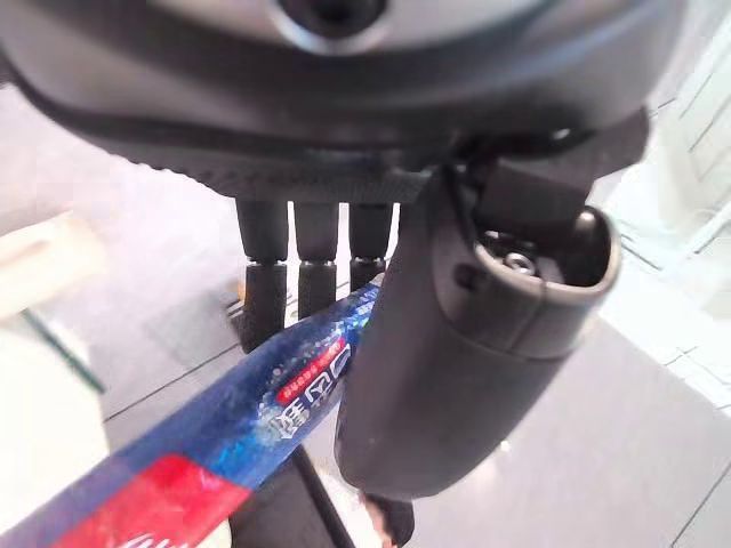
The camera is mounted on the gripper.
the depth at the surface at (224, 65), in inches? About 1.7 inches.
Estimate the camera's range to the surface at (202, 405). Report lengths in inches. About 3.6 inches.
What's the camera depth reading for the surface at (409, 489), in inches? About 3.6 inches.
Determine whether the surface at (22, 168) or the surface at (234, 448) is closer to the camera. The surface at (234, 448).
